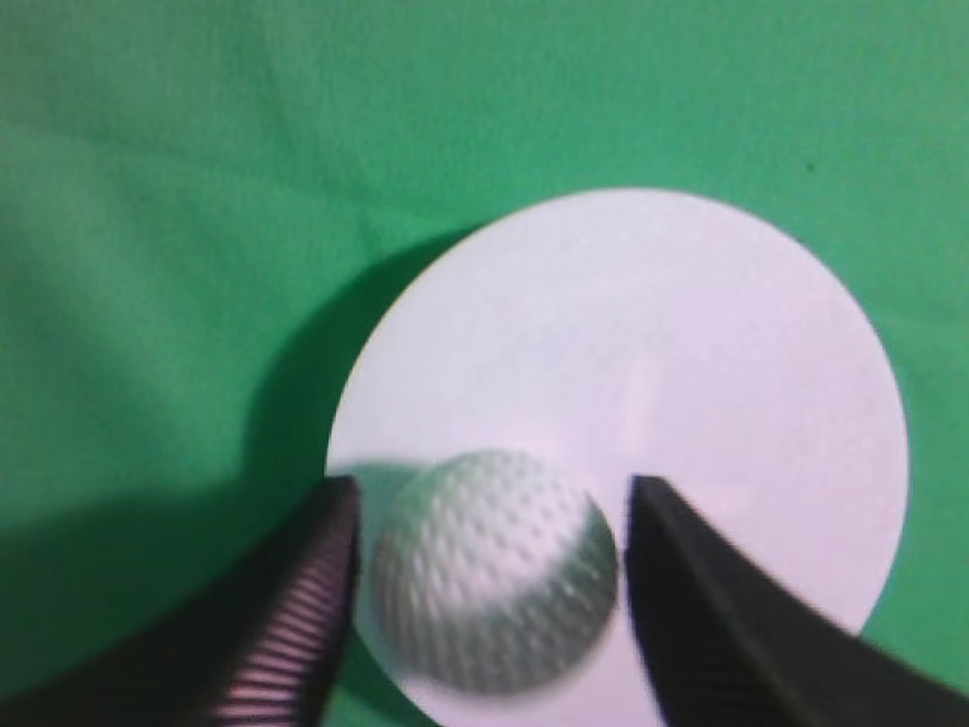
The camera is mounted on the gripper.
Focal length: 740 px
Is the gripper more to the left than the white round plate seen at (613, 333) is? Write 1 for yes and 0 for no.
1

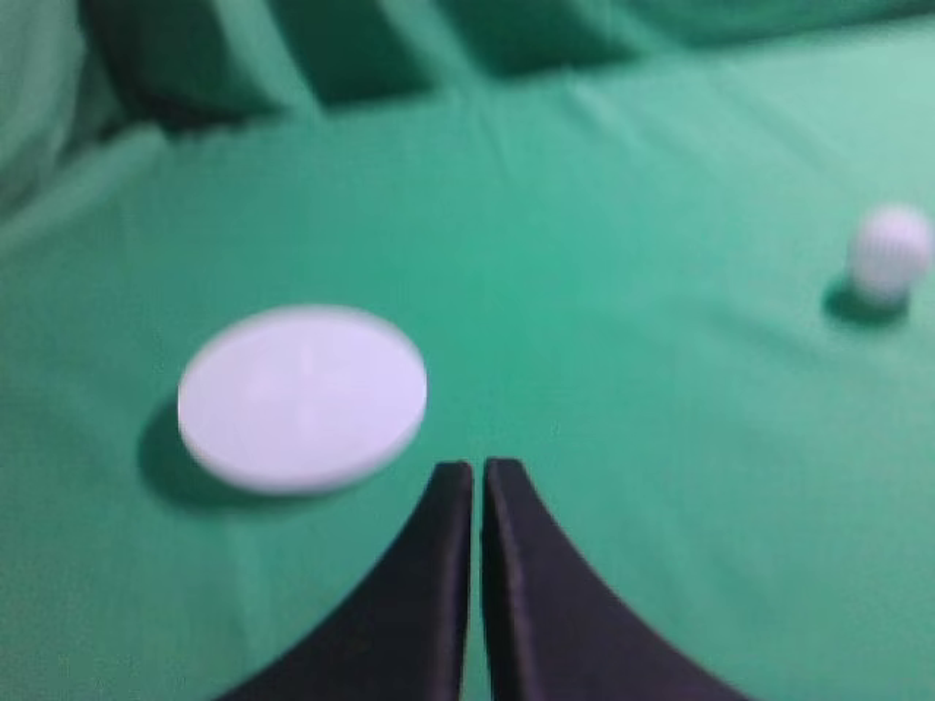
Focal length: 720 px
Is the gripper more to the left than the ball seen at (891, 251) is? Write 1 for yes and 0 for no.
1

